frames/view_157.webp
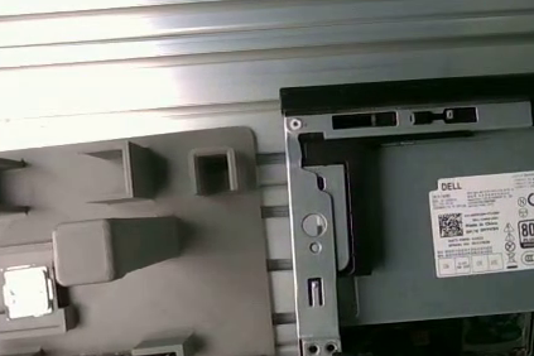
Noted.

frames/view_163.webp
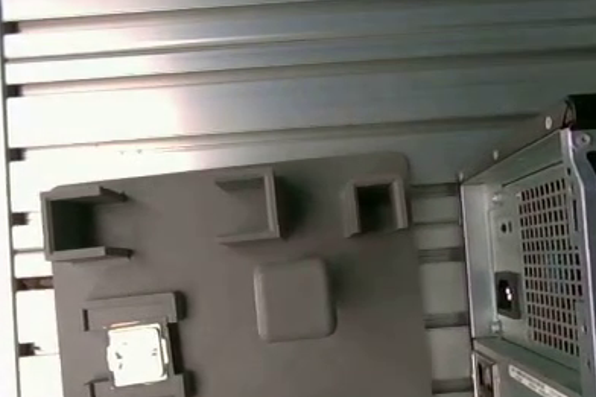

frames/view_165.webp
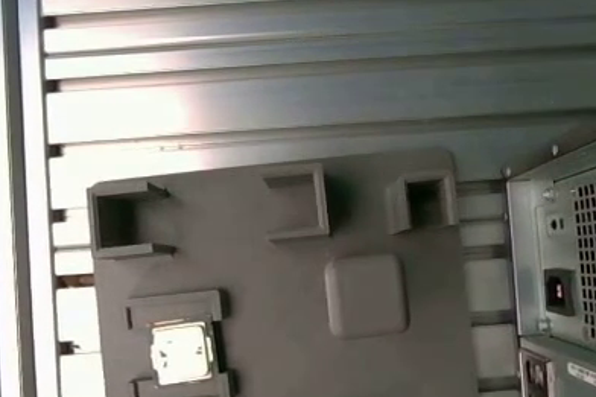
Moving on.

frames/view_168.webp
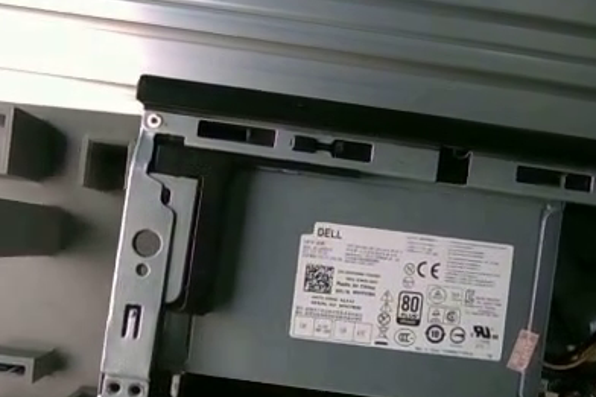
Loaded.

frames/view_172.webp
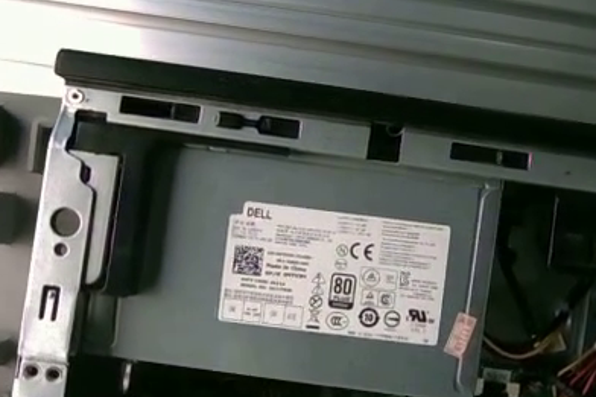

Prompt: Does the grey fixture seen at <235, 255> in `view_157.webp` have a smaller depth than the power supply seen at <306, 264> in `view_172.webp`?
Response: No

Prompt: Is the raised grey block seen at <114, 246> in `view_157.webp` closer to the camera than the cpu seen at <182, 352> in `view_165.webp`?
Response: Yes

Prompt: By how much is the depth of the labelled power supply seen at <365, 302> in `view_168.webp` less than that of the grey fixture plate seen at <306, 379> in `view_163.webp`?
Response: 14.0 cm

